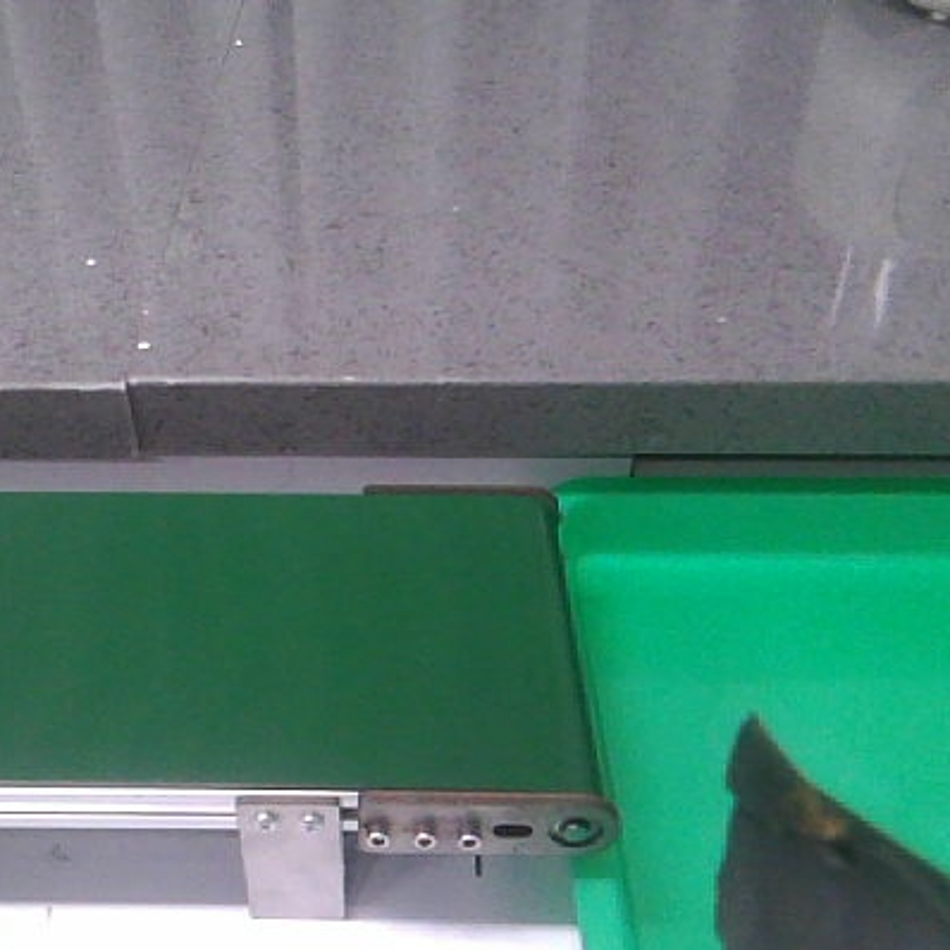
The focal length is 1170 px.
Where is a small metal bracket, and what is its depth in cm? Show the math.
Location: (290, 836)
Endpoints: (241, 858), (341, 855)
Size in pixels = sqrt((341 - 241)**2 + (858 - 855)**2) = 100 px
Actual size ~ 3.3 cm
Distance = focal length * actual size / size in pixels = 1170 * 3.3 / 100 = 38.6 cm
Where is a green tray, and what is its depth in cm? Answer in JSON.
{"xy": [896, 621], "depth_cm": 51.4}
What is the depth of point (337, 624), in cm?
42.8
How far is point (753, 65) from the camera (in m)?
0.764
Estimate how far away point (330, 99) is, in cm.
74.1
